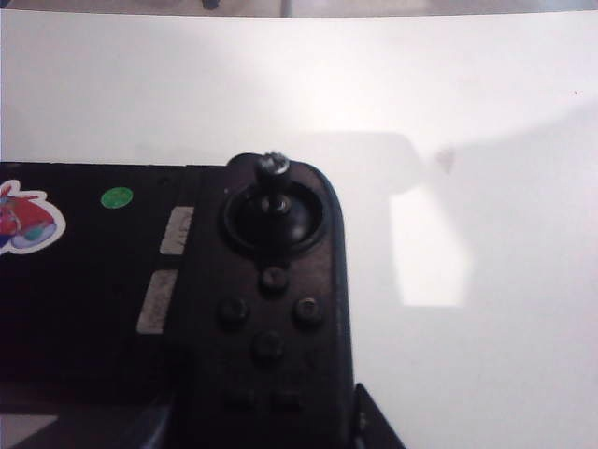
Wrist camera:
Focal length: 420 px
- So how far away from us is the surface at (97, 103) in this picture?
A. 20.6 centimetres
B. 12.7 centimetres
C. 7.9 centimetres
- A.
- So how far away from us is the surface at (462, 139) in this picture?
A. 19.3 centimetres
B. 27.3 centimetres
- A.
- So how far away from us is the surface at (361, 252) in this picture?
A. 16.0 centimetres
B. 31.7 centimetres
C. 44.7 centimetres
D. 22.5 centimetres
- A.
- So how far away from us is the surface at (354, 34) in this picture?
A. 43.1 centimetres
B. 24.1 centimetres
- B.
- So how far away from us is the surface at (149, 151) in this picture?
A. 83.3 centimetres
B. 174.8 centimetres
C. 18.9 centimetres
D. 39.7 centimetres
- C.
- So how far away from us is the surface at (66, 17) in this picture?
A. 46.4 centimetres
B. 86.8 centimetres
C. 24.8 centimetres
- C.
